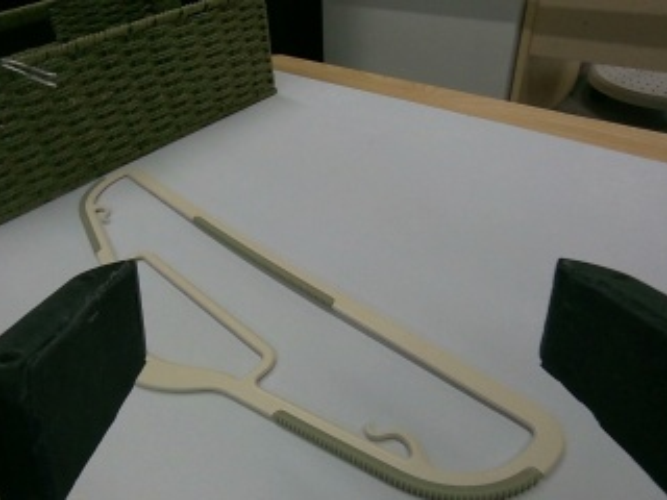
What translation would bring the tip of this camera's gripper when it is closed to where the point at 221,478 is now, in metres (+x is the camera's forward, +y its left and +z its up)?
(0.090, 0.052, -0.098)

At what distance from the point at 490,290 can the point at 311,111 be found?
30.9 centimetres

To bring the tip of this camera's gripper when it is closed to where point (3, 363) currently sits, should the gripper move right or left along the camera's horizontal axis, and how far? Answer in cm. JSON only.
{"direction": "left", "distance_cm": 4.5}

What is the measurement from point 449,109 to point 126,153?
35.1 cm

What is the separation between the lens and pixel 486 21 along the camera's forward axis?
1388 millimetres

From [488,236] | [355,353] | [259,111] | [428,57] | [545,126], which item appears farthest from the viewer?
[428,57]

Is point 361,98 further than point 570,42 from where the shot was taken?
No

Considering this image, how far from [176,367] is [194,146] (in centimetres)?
27.6

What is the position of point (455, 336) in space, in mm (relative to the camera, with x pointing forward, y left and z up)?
(257, -67, -48)

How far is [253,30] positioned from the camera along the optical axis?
49.0 centimetres

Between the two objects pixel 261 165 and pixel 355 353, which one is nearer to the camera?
pixel 355 353

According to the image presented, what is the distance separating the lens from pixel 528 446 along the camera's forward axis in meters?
0.207

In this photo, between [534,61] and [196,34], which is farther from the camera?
[534,61]

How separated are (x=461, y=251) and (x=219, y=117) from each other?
322mm

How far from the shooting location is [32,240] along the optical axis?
13.92 inches

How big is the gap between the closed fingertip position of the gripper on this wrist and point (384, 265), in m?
0.194

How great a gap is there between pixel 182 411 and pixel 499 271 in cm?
20.5

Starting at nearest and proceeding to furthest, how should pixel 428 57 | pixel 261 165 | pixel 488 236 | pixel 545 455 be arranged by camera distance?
pixel 545 455
pixel 488 236
pixel 261 165
pixel 428 57

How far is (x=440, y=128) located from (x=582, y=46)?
1137 millimetres

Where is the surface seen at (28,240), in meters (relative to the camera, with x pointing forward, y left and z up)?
(0.354, 0.251, 0.008)

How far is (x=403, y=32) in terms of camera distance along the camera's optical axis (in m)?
1.567

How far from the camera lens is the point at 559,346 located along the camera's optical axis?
0.308 feet

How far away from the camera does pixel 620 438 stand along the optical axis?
0.082 meters

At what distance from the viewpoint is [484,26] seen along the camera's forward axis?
139.5cm

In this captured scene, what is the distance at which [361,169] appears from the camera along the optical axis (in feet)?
1.313

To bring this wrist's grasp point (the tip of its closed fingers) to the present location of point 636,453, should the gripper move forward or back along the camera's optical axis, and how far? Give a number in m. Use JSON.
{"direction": "back", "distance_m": 0.034}

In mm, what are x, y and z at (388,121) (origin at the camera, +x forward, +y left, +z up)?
(466, -55, 131)
